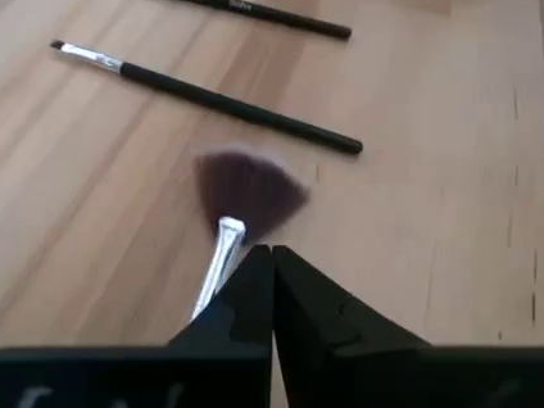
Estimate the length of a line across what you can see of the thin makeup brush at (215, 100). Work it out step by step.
True size ~ 14.1 cm
Edge pixels: (50, 45), (361, 150)
Size in the image = sqrt((361 - 50)**2 + (150 - 45)**2) = 328 px
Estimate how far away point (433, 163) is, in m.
0.159
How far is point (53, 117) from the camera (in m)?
0.161
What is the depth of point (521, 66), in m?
0.194
